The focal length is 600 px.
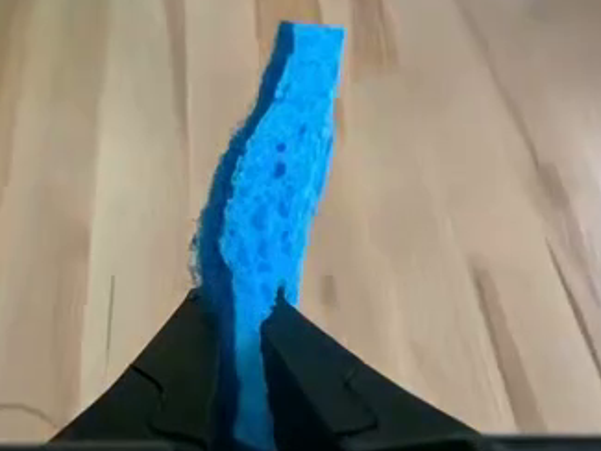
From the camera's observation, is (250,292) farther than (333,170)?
No

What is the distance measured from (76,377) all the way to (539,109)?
0.299m

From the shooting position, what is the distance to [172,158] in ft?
0.996

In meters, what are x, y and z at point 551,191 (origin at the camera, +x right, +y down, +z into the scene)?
(0.129, -0.018, 0.346)

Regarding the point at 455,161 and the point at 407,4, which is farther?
the point at 407,4

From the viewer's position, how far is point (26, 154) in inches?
11.21

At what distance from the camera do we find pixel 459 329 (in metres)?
0.288

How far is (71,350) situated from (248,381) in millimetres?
180

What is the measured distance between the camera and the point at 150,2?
0.368 metres

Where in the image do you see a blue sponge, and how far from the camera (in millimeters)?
(276, 206), 98 millimeters

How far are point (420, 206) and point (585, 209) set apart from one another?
0.088 meters

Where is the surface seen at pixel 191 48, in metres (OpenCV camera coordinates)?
(-0.065, -0.105, 0.351)

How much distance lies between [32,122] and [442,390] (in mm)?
236

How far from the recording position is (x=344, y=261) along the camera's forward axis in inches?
11.53

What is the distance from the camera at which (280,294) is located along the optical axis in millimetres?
93

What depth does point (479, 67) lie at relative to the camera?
392 mm

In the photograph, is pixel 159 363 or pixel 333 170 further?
pixel 333 170

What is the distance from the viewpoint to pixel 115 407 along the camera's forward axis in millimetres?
62
